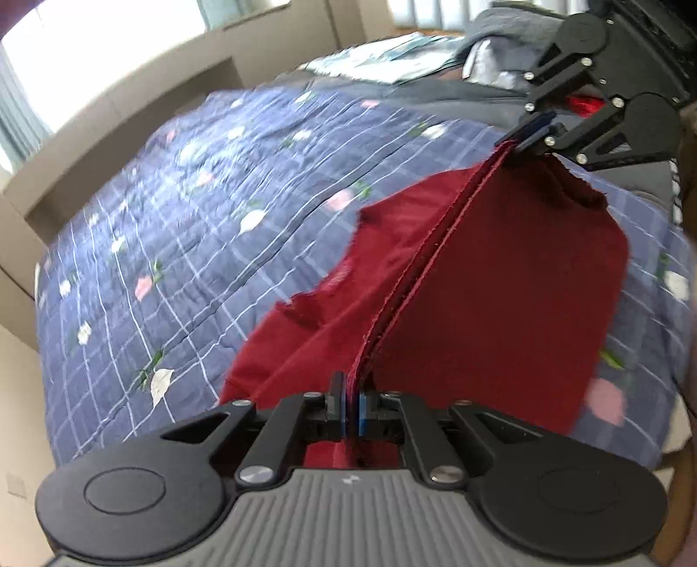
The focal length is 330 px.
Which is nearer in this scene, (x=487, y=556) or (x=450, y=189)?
(x=487, y=556)

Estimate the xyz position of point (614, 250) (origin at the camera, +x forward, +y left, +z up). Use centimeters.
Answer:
(27.3, -29.6, 5.8)

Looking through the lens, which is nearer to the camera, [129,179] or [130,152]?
[129,179]

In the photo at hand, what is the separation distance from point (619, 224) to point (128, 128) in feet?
6.241

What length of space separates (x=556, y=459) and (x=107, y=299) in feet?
2.162

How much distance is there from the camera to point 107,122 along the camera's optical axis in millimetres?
1011

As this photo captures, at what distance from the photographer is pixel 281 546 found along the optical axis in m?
0.040

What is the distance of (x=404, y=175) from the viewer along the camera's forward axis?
1.512ft

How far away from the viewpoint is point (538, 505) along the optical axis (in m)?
0.044

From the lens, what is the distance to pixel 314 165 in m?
0.528

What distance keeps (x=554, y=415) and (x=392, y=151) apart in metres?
0.468

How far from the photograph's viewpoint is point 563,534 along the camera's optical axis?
0.115 feet

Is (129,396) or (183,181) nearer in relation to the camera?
(129,396)

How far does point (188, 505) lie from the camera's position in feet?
0.149

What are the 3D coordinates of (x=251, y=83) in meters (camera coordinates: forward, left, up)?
(1.458, 0.575, 1.233)

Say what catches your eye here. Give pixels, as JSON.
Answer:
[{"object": "dark red garment", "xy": [501, 279]}]

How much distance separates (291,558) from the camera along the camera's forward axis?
38mm

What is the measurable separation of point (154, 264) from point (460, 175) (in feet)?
1.703
